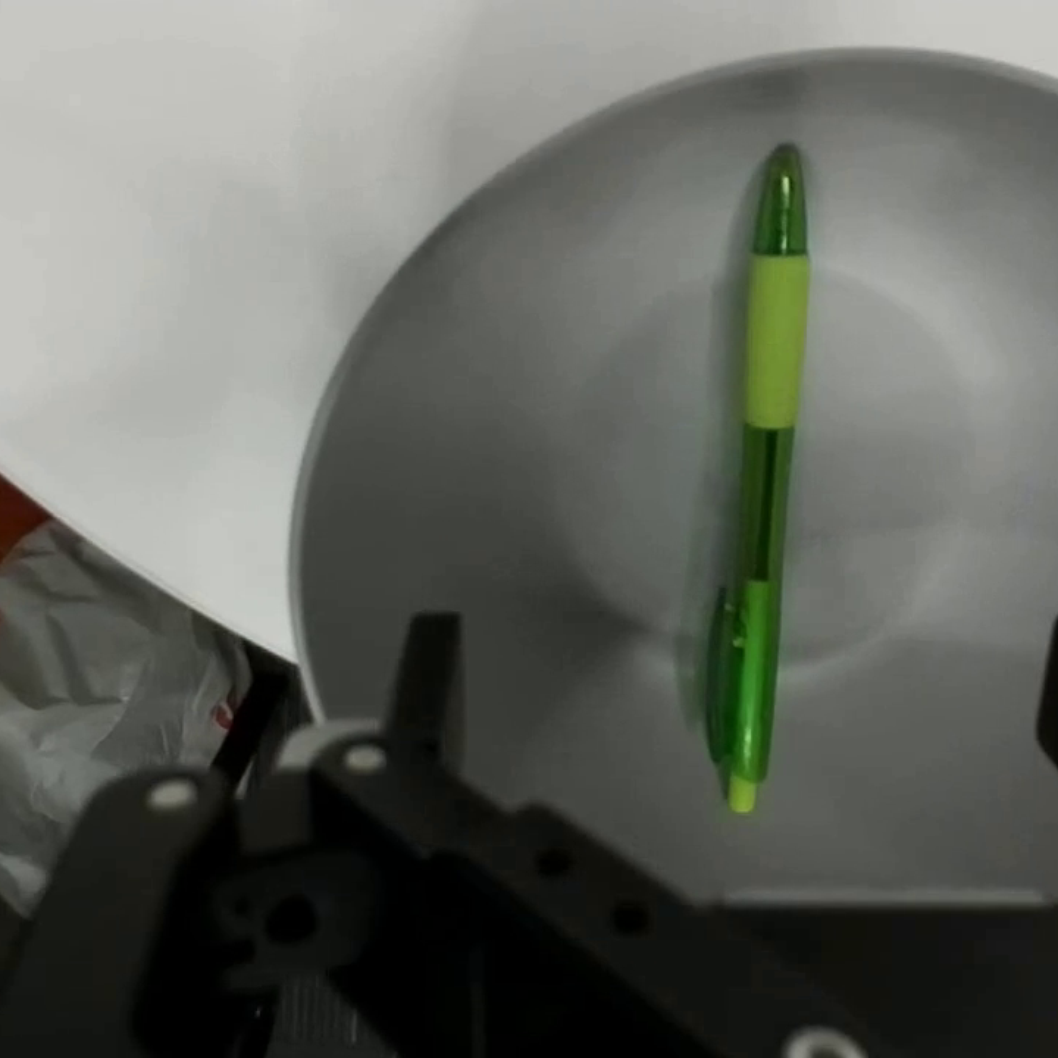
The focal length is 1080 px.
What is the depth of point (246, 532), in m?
0.240
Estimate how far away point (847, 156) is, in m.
0.185
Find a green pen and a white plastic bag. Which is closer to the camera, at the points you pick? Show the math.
Green pen: pixel (745, 634), depth ≈ 21.1 cm
White plastic bag: pixel (91, 695), depth ≈ 84.5 cm
Comparison: 21.1 < 84.5
Closer to the camera: green pen
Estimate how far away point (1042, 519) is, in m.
0.222
